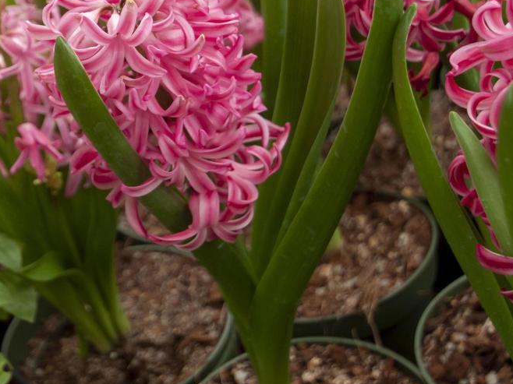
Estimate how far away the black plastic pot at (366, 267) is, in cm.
63.9
